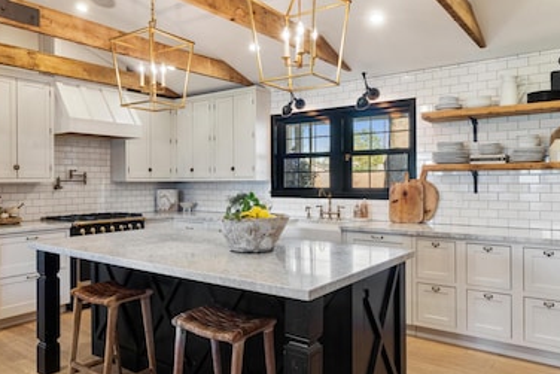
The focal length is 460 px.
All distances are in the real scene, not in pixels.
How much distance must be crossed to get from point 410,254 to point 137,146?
13.8ft

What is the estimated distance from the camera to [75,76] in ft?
16.5

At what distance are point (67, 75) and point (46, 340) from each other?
3.10 m

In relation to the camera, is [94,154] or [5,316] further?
[94,154]

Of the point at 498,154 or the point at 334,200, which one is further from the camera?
the point at 334,200

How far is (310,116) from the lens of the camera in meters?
5.49

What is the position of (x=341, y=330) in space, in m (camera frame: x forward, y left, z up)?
(2.24, -0.29, -0.69)

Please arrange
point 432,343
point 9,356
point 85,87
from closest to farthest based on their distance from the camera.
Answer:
point 9,356
point 432,343
point 85,87

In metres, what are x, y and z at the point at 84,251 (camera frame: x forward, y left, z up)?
(2.63, 1.17, -0.38)

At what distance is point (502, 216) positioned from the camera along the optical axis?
169 inches

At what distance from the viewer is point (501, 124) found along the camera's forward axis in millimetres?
4284

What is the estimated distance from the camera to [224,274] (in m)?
2.00

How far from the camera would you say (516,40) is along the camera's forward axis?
4026mm

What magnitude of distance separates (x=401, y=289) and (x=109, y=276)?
2.02 meters

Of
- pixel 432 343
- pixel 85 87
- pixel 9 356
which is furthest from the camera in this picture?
pixel 85 87

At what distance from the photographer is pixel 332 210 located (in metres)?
5.23

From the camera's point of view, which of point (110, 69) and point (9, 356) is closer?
point (9, 356)

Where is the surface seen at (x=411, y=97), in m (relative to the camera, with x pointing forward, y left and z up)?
(4.79, -1.31, 0.90)

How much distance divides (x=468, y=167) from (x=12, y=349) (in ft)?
13.5

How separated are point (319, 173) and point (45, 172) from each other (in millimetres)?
3082

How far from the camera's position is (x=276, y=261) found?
234 cm

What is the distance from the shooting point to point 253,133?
556cm

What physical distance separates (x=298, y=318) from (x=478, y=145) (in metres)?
2.99
